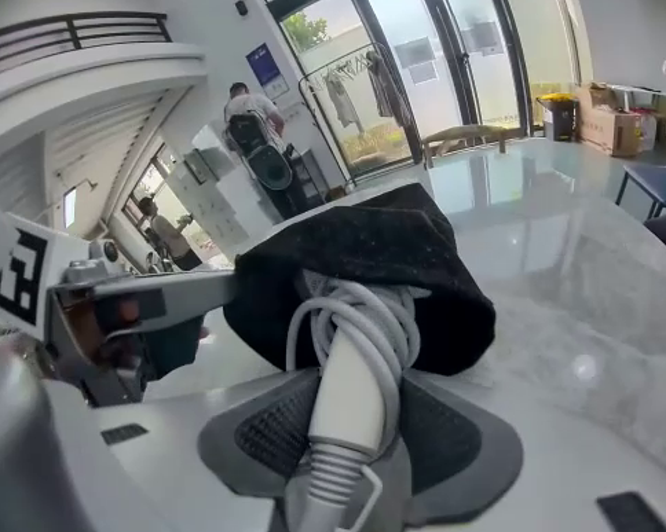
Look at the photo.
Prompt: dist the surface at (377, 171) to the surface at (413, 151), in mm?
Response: 536 mm.

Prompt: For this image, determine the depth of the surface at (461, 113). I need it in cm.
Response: 189.1 cm.

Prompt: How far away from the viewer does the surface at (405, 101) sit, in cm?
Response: 199.0 cm.

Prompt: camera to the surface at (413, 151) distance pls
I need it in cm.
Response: 230.9 cm.

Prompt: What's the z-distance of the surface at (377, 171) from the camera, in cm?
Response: 262.8 cm.

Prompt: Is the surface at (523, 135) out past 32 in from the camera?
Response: Yes.

